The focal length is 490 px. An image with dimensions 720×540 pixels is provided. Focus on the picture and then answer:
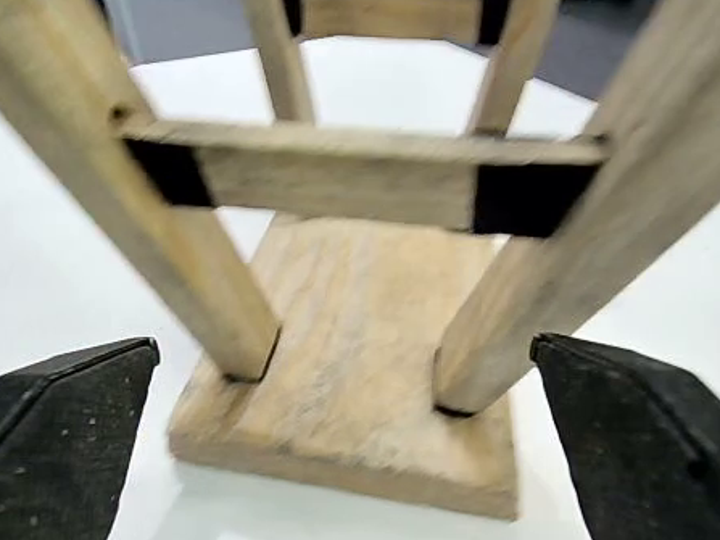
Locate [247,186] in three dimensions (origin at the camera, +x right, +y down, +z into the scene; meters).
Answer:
(-0.028, -0.020, 0.121)

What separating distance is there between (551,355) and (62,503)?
84 mm

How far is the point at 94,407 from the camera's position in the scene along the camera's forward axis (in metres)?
0.075

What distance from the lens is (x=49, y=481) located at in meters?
0.062

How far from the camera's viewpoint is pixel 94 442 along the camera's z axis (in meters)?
0.074

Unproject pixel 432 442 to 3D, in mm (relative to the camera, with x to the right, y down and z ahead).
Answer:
(25, 61, 167)

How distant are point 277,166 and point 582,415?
0.082 m

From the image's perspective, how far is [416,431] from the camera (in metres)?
0.170

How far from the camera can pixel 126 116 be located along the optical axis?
0.393 ft

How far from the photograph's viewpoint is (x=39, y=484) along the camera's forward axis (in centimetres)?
6.0

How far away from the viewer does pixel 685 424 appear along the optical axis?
6.0 cm

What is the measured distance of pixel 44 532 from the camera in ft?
0.196

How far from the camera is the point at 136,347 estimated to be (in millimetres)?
92

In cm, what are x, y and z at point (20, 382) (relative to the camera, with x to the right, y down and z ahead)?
(-4.7, 1.5, 6.5)
